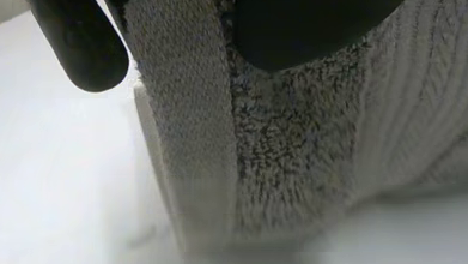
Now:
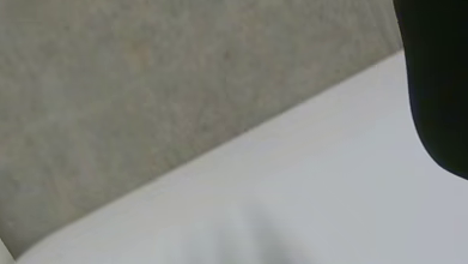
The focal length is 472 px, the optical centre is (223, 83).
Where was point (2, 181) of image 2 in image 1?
out of view
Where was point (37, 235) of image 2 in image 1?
out of view
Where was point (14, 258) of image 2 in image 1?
out of view
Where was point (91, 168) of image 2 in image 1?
out of view
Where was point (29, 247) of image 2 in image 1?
out of view
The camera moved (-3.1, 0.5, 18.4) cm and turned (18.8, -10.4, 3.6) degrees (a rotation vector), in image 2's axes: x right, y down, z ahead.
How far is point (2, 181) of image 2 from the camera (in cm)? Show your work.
Same point in image 1: out of view, so can't triangulate
Estimated depth ≈ 58.2 cm
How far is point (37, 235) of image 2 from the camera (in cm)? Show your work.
Same point in image 1: out of view, so can't triangulate
Estimated depth ≈ 59.3 cm
